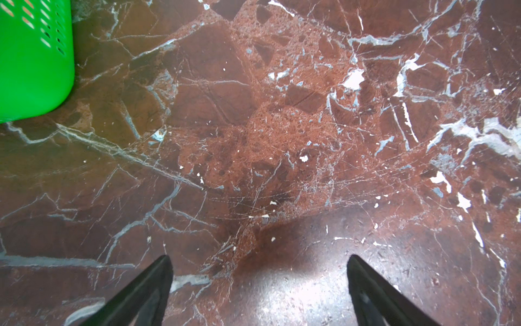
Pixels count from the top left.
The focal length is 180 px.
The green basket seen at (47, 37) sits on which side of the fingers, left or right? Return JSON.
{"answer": "left"}
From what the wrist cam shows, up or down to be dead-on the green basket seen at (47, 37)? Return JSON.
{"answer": "up"}
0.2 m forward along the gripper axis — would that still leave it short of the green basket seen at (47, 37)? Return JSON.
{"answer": false}
